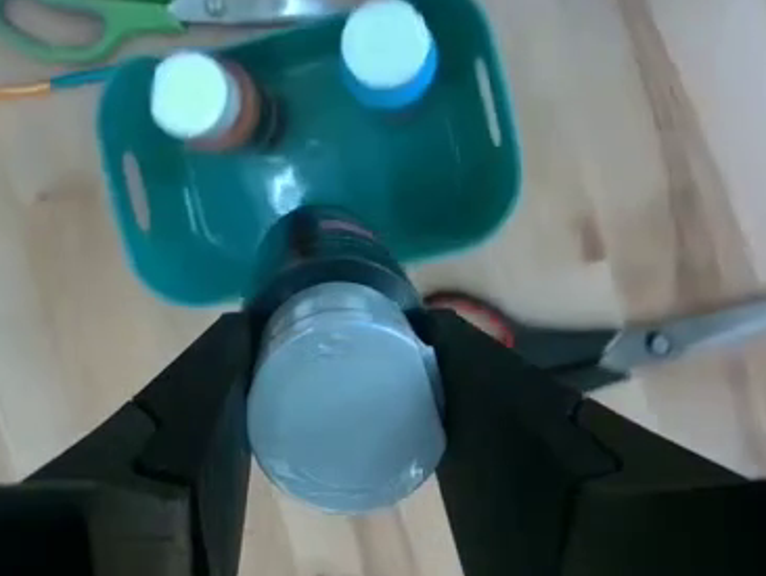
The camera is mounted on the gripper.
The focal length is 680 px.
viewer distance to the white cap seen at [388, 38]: 207 mm
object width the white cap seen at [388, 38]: 26 mm
